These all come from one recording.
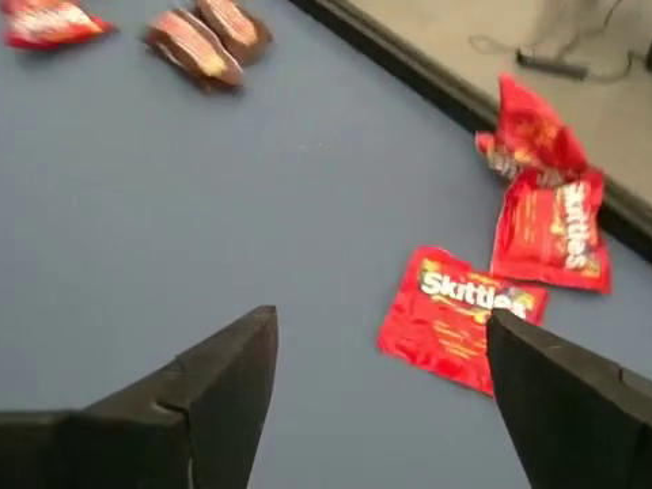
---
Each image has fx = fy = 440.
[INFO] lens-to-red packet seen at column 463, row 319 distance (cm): 23
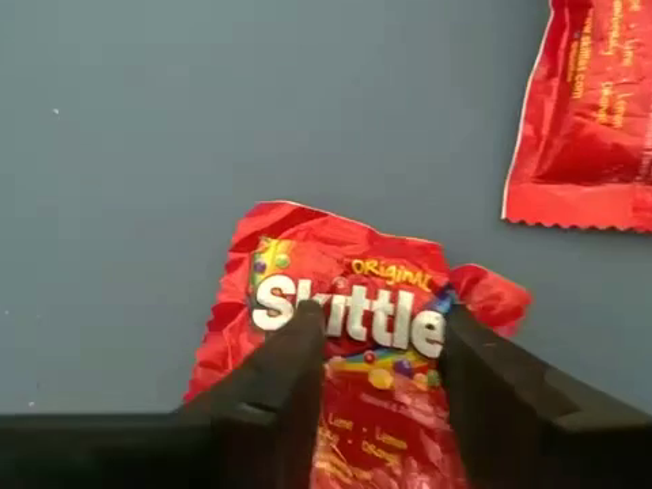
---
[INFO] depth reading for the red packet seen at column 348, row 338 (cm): 11
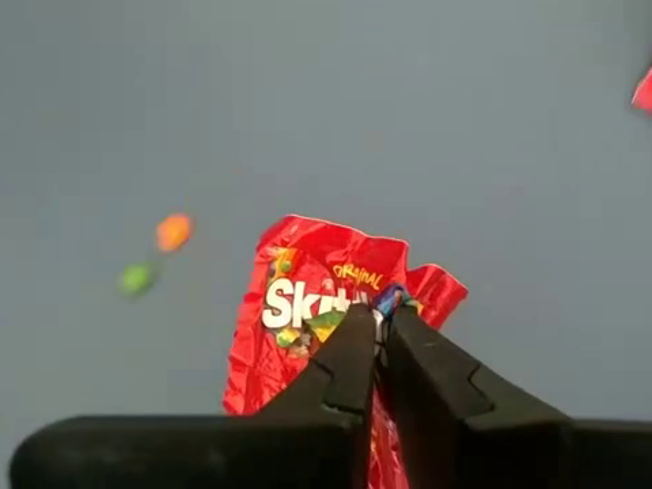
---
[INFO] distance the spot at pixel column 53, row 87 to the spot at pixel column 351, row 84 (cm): 17
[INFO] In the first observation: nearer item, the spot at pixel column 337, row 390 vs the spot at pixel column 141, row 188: spot at pixel column 337, row 390
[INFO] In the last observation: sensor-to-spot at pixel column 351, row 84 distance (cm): 24
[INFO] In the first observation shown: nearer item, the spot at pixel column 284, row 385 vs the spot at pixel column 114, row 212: spot at pixel column 284, row 385
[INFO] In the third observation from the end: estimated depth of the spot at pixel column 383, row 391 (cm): 22
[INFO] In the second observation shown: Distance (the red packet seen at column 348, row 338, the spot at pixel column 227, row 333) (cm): 3
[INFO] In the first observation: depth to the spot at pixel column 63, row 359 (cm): 22
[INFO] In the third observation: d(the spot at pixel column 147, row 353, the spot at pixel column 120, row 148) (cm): 11
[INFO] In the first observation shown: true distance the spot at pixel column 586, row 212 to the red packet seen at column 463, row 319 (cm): 11
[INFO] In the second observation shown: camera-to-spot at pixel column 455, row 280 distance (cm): 11
